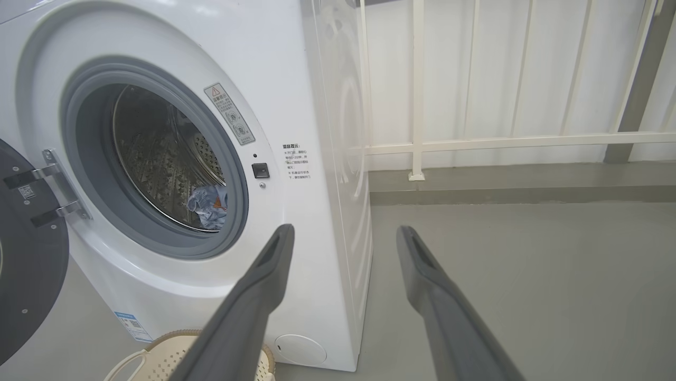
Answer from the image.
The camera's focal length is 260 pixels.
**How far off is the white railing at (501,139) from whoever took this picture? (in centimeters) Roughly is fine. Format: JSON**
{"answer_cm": 110}

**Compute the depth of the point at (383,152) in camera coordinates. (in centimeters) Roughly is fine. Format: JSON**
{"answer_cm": 122}

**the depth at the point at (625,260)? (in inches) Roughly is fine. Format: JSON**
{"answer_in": 28}

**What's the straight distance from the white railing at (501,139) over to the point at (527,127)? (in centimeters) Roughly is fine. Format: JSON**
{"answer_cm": 11}

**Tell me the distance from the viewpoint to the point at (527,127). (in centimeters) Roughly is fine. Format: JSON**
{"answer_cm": 108}

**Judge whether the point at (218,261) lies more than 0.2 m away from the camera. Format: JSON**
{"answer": true}

